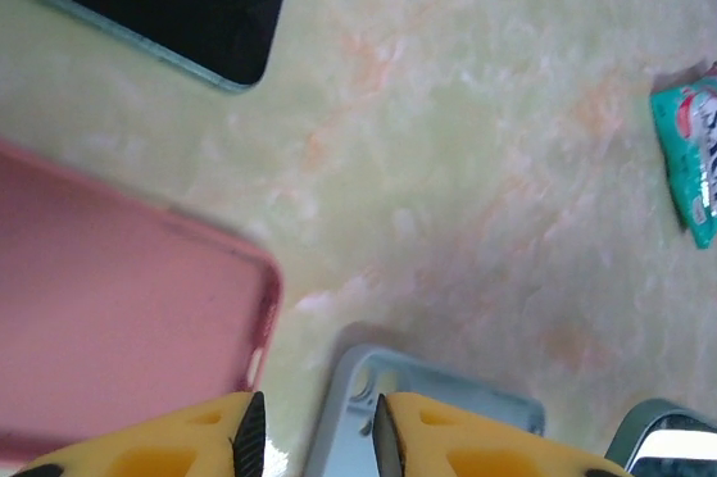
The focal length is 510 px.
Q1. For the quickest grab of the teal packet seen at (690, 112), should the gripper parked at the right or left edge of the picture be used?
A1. Right.

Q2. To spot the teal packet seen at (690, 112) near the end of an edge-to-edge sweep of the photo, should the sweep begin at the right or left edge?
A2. Left.

